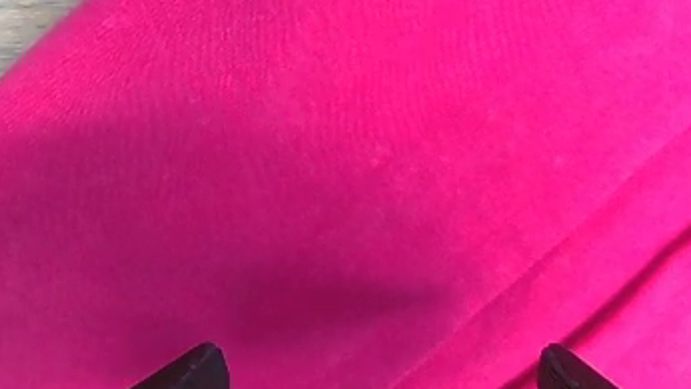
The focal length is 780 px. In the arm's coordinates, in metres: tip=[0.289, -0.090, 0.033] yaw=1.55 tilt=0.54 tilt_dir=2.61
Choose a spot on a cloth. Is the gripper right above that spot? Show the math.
Cloth: at (648, 70)
Going straight down, the gripper lands at: (356, 317)
Offset right in the picture: about 0.061 m
Offset up in the picture: about 0.048 m
Picture right, in the arm's axes = (cos(yaw), sin(yaw)) = (cos(1.55), sin(1.55)) = (0.021, 1.000)
Picture up, in the arm's axes = (-sin(yaw), cos(yaw)) = (-1.000, 0.021)
Move = offset right * picture right + offset up * picture up = 0.061 * (0.021, 1.000) + 0.048 * (-1.000, 0.021) = (-0.047, 0.062) m
New position = tip + move = (0.289, -0.090) + (-0.047, 0.062) = (0.242, -0.028) m
Distance to move = sqrt((-0.047)^2 + 0.062^2) = 0.078 m
Lined up (within 0.02 m)? 0.078 >= 0.02, so no
